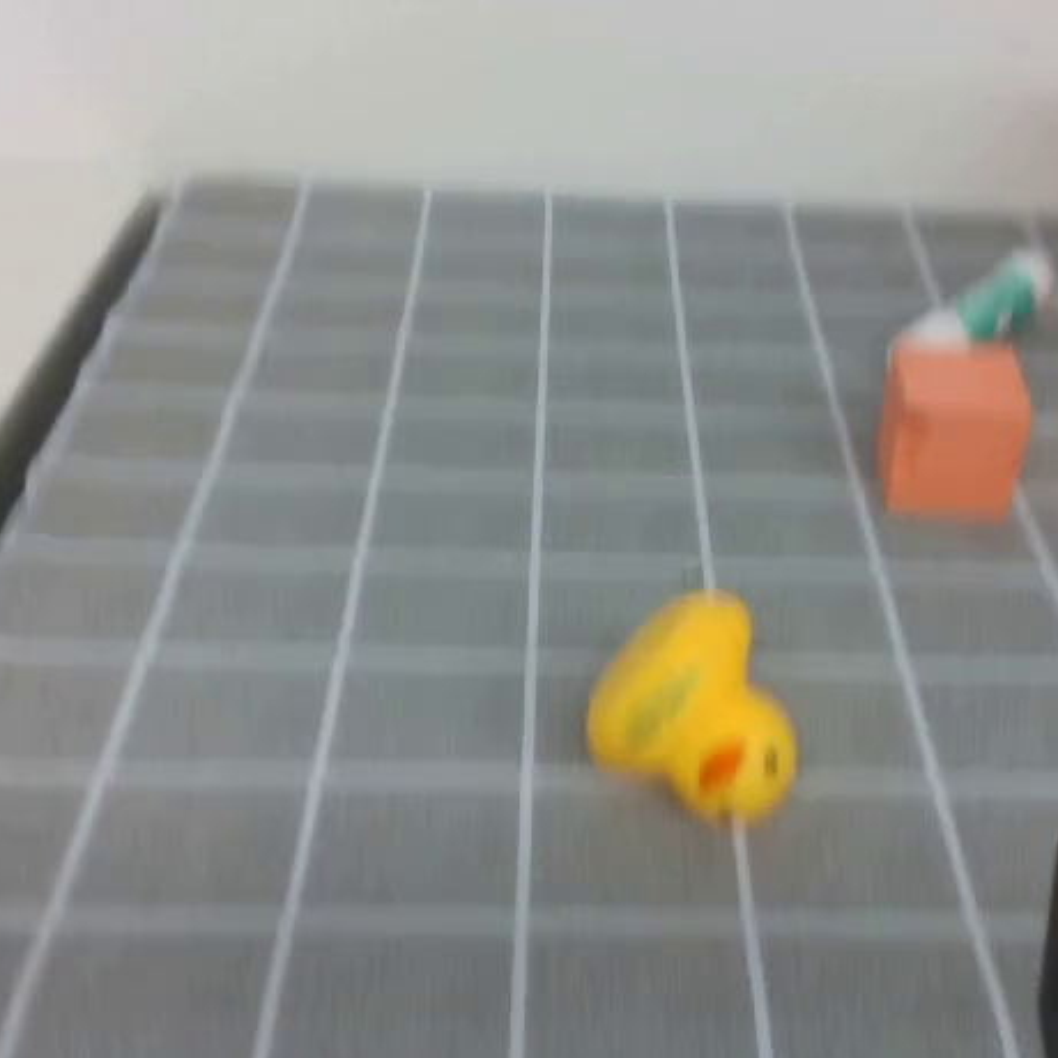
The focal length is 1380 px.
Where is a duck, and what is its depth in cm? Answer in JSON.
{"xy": [693, 707], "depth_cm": 30.7}
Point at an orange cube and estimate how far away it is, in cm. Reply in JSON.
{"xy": [953, 428], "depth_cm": 40.0}
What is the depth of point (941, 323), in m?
0.471
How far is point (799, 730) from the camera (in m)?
0.348
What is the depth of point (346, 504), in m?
0.414
